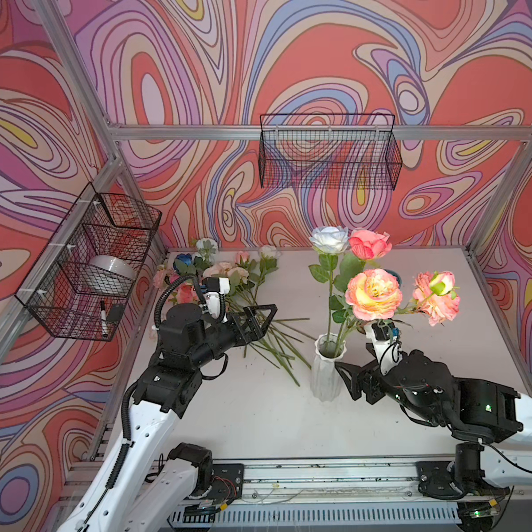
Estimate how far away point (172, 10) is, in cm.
73.9
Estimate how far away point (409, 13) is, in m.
0.758
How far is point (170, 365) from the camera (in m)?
0.549
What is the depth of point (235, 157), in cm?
100.7
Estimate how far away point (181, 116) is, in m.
0.906
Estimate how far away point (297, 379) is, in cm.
90.8
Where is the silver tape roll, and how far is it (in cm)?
(111, 265), 74.4 cm
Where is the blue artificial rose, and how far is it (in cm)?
(186, 258), 108.1 cm
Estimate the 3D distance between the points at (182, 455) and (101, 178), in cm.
73.4
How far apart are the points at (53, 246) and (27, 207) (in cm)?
9.1
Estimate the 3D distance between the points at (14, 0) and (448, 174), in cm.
115.2
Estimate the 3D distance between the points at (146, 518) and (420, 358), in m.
0.483
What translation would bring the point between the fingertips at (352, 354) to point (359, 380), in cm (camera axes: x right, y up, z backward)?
-0.1, -2.5, 9.4
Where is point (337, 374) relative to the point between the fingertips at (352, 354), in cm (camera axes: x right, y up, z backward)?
-2.3, -6.2, -7.4
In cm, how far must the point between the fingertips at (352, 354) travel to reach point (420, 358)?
20.1
